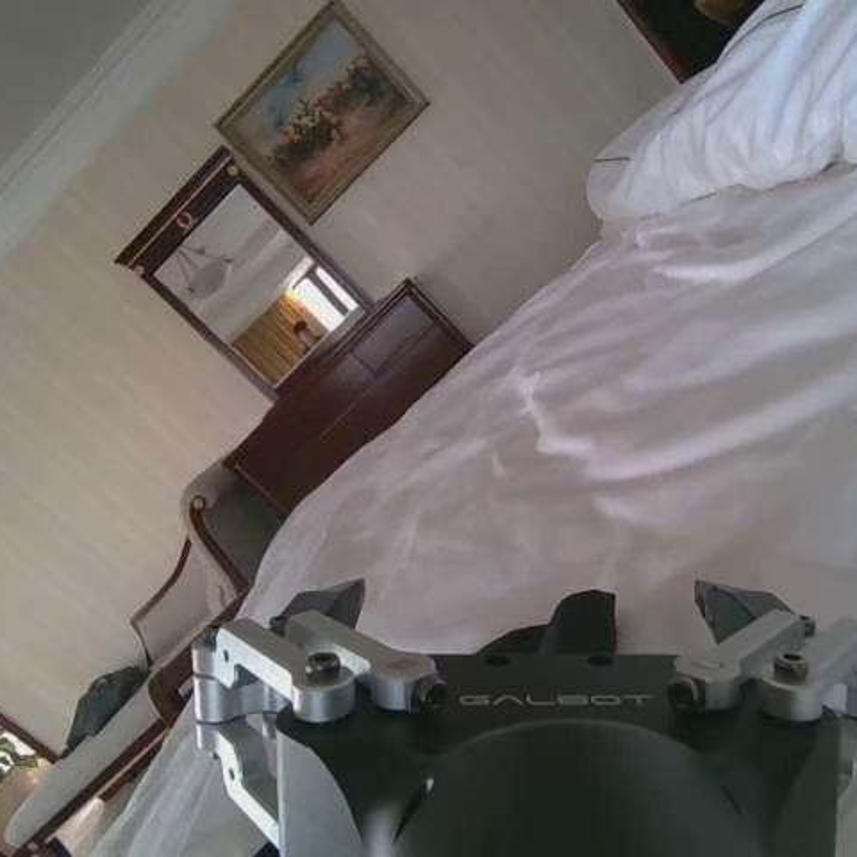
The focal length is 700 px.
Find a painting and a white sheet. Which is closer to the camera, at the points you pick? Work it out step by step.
Painting: pixel (332, 102), depth ≈ 320.5 cm
White sheet: pixel (800, 391), depth ≈ 38.0 cm
Compare the depths: 38.0 < 320.5
Closer to the camera: white sheet
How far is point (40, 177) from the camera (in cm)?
317.1
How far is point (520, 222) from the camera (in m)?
3.395
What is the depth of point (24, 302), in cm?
331.5
